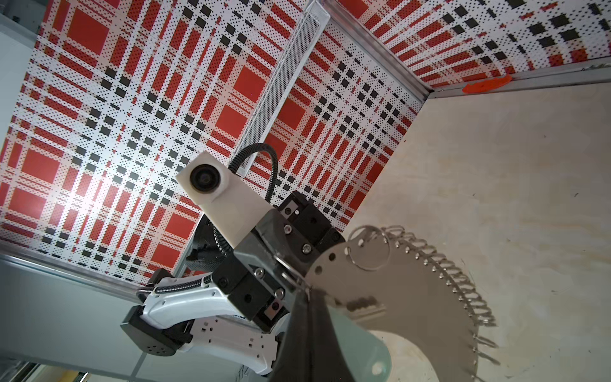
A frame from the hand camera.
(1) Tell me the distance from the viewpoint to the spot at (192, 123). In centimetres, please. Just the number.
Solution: 63.2
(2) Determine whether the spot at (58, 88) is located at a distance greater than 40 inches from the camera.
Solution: no
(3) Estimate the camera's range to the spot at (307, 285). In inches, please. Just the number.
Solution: 4.1
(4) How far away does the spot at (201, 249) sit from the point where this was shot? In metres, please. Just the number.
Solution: 0.250
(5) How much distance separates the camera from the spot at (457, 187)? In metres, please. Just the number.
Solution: 0.446
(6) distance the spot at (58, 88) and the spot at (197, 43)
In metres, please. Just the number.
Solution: 0.367
